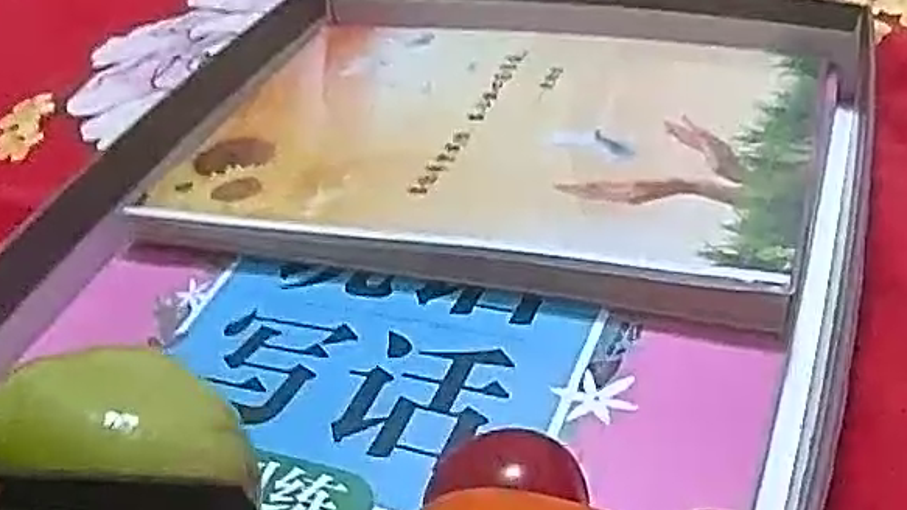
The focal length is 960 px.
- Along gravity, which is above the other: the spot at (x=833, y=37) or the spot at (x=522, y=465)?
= spot at (x=522, y=465)
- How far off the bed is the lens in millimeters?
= 168
